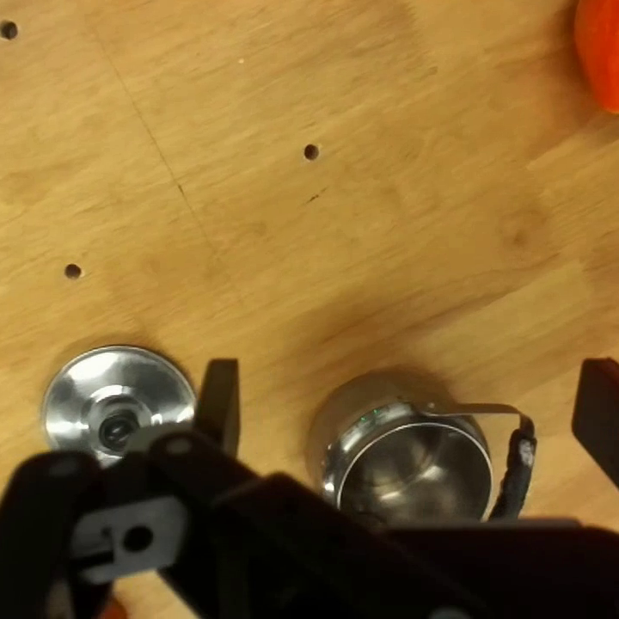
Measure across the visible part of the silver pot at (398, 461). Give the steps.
Physical size ≈ 13.8 cm
Endpoints: (314, 420), (524, 493)
Size in pixels = √((524 - 314)² + (493 - 420)²) = 222 px
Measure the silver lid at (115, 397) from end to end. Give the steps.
Physical size ≈ 9.2 cm
Endpoints: (46, 437), (174, 365)
Size in pixels = √((174 - 46)² + (437 - 365)²) = 147 px
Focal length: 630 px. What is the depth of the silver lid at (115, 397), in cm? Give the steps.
Depth = focal length · physical size / size in pixels = 630 · 9.2 / 147 = 39.4 cm
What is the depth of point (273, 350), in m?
0.41
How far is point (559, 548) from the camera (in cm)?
9.1
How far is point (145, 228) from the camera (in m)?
0.38
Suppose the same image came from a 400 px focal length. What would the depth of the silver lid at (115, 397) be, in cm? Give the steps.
Depth = focal length · physical size / size in pixels = 400 · 9.2 / 147 = 25.0 cm
